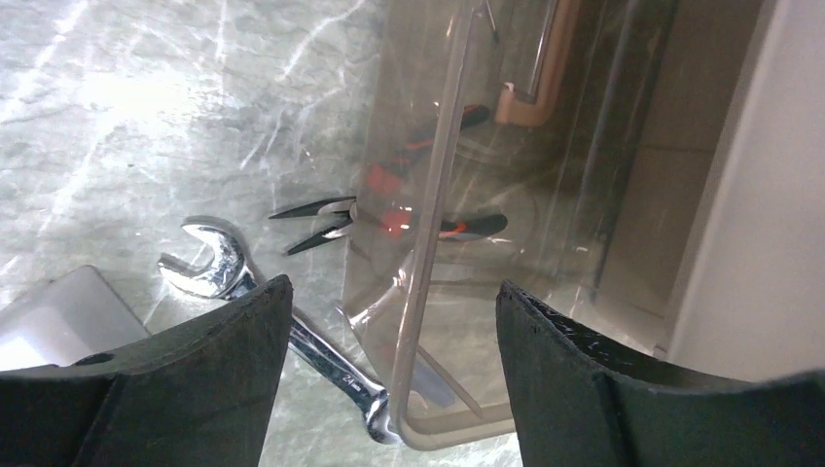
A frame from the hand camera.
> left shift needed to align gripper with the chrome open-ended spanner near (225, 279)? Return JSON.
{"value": true}
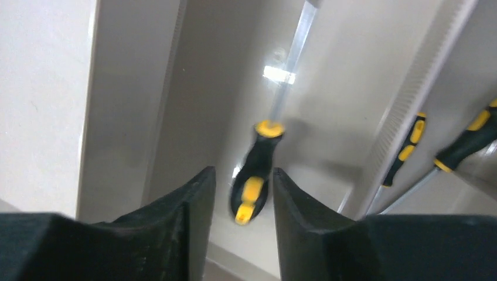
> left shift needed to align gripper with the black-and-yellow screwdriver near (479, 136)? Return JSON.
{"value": false}
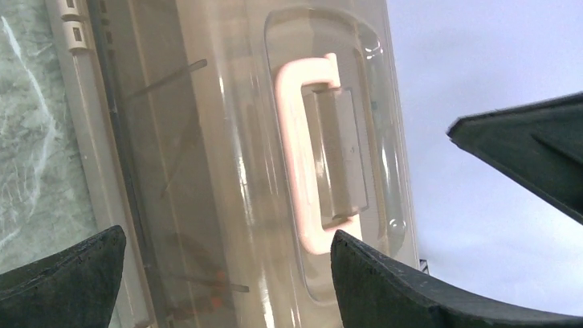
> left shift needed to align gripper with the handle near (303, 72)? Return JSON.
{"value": false}
